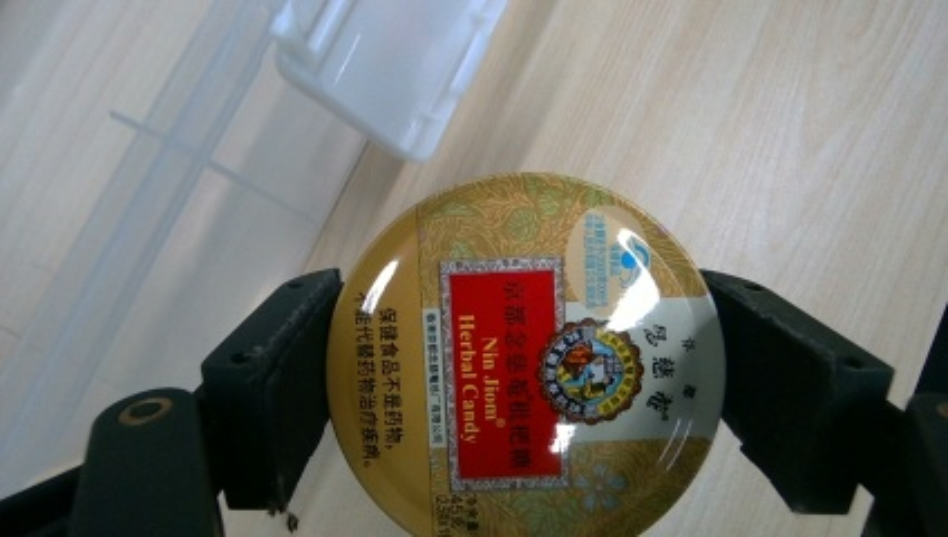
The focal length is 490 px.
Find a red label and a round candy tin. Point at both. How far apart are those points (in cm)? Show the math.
Red label: at (501, 300), depth: about 7.8 cm
Round candy tin: at (528, 347), depth: about 7.8 cm
Gap across the image: about 0.9 cm
Depth gap = 7.8 - 7.8 = 0.0 cm
Distance = sqrt(gap across the image^2 + depth gap^2) = sqrt(0.9^2 + 0.0^2) = 0.9 cm
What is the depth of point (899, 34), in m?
0.20
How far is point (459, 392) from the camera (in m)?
0.08
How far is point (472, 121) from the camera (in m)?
0.20
